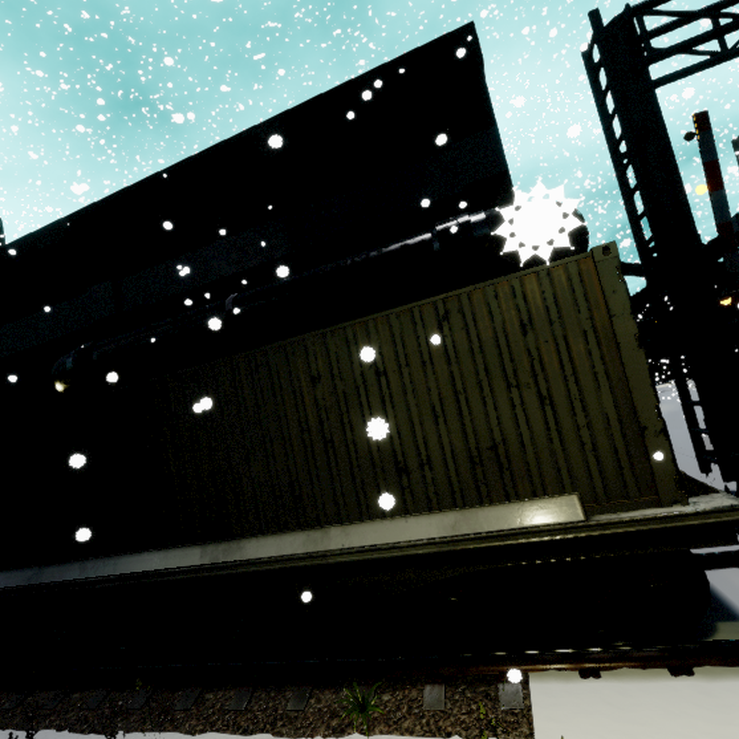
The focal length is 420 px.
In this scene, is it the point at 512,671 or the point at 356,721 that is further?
the point at 356,721

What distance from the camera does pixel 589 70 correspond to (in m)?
8.35

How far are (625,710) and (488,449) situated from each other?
2463 mm

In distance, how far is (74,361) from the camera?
10.7 metres

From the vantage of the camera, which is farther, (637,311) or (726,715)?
(637,311)

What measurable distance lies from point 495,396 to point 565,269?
1502mm

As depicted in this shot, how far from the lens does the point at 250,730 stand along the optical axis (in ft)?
14.5

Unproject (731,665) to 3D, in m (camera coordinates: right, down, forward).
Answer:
(3.29, 2.70, 3.88)

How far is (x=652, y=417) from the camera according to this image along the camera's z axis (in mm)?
4194

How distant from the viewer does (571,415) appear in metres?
4.46

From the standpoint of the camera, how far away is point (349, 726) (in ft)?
13.8

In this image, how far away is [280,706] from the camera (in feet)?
15.3

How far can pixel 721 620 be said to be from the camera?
4.59 meters

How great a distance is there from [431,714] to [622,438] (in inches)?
131

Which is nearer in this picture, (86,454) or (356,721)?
(356,721)

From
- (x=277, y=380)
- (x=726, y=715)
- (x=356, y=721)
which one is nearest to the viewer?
(x=726, y=715)

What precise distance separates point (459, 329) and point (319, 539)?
299cm

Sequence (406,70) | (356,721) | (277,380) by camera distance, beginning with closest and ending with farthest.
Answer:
(356,721) → (277,380) → (406,70)

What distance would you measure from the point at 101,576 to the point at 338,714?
3.89 m

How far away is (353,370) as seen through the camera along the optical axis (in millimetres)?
5166

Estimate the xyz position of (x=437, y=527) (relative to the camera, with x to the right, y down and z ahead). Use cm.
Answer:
(74, 174, 463)

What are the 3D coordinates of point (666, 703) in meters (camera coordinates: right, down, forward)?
(2.51, 2.84, 3.58)

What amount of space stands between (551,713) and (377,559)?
2.03m
